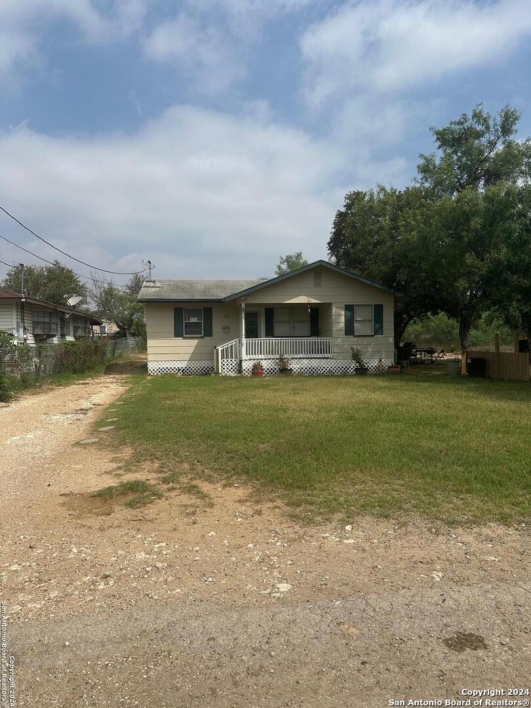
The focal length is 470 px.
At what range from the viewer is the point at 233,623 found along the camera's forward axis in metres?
2.76

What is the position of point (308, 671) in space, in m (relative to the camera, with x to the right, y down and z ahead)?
(0.22, 1.59, 2.36)

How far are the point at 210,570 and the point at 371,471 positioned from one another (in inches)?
103

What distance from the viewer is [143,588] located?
3176 millimetres

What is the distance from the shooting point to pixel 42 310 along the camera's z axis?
26.4m

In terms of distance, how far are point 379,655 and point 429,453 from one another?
13.0 ft

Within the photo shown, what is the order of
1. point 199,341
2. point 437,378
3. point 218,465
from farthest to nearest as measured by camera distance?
point 199,341
point 437,378
point 218,465

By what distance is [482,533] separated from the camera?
3934 mm

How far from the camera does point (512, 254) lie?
14078 millimetres

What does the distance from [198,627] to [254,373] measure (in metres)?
15.4

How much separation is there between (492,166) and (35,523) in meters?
19.7

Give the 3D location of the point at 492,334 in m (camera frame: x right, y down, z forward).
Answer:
(17.12, -1.51, 35.53)

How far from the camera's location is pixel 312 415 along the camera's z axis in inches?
351

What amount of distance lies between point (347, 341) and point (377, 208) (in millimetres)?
6398

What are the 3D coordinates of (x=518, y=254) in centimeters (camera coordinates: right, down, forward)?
(746, -295, 1392)

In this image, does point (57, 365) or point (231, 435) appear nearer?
point (231, 435)

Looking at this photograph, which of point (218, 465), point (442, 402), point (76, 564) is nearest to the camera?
point (76, 564)

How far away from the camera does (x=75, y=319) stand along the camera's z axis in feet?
107

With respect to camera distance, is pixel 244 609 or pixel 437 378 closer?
pixel 244 609

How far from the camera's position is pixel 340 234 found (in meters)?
28.9

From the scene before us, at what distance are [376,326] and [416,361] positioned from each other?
6.27m

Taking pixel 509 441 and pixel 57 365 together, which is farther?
pixel 57 365

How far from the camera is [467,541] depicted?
12.5 ft
